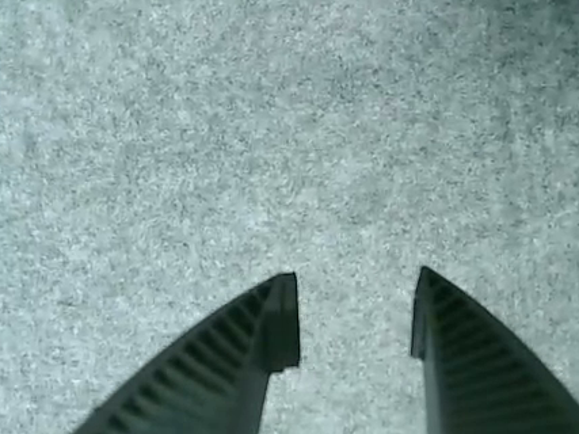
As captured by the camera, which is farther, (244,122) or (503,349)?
(244,122)

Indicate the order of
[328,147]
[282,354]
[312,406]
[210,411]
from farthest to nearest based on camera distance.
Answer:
[312,406], [328,147], [282,354], [210,411]

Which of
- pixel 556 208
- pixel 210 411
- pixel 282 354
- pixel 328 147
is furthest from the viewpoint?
pixel 328 147

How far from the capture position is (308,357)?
0.28 meters

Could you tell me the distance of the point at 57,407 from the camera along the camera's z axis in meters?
0.33

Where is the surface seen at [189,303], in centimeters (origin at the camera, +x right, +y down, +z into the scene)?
(-4.7, 4.0, 29.4)

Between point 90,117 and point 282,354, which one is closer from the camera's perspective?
point 282,354

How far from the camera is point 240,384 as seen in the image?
0.10 m

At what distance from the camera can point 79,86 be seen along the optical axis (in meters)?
0.29

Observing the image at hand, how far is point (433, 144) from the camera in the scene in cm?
24.5

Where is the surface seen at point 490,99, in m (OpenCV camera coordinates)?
(0.079, -0.046, 0.235)

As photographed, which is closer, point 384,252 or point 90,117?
point 384,252

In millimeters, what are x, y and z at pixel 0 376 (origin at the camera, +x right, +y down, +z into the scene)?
(-150, 83, 337)

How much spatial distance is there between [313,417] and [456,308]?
18.7 centimetres

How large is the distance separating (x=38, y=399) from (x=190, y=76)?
18.8 centimetres

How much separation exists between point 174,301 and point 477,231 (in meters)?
0.14

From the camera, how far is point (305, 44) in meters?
0.25

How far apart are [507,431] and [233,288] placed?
20.9cm

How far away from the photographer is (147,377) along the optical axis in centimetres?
10.0

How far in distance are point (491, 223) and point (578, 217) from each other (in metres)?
0.03

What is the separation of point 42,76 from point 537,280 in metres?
0.24

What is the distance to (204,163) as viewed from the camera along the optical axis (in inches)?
10.95

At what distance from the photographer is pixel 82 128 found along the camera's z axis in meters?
0.29
